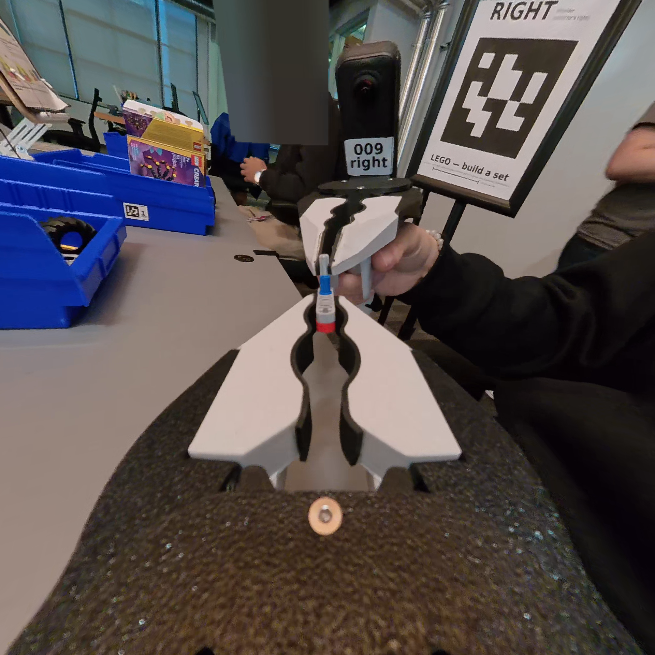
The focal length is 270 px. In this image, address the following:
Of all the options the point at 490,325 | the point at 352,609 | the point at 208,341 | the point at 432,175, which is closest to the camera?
the point at 352,609

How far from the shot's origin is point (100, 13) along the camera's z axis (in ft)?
13.812

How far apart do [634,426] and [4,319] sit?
1.624 ft

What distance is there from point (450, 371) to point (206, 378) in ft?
1.304

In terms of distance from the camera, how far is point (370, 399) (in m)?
0.078

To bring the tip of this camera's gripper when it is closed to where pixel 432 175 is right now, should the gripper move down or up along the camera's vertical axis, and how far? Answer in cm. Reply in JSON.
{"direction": "up", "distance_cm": 30.8}

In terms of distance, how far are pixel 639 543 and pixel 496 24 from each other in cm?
69.9

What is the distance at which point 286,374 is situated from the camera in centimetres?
8.6

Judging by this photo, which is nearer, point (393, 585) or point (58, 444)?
point (393, 585)

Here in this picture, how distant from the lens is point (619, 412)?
0.697 feet

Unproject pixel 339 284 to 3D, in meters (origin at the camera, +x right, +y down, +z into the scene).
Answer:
(0.010, -0.036, 0.234)

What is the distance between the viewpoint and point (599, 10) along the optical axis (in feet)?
1.245

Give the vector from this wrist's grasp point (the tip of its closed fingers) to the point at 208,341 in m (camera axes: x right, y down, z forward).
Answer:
(-0.121, 0.028, 0.127)

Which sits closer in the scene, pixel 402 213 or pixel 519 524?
pixel 519 524

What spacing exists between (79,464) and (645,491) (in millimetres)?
347

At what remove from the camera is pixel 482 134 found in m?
0.507

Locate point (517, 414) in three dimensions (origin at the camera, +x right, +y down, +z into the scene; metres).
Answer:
(0.190, 0.087, 0.274)

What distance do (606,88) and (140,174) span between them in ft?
9.120

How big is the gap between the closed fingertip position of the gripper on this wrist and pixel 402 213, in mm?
74

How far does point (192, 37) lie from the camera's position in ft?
15.357

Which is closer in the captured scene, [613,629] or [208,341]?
[613,629]

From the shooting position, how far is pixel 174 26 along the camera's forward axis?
14.912 ft

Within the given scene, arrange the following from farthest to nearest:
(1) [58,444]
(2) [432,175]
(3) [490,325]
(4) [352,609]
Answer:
(2) [432,175] > (3) [490,325] > (1) [58,444] > (4) [352,609]

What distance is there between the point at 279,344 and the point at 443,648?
0.261 ft

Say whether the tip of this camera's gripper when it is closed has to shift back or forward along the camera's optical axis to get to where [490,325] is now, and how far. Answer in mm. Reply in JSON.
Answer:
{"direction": "forward", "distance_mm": 152}

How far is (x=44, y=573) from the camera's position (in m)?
0.122

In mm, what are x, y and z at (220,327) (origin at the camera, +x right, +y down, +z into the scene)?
(-118, 0, 304)
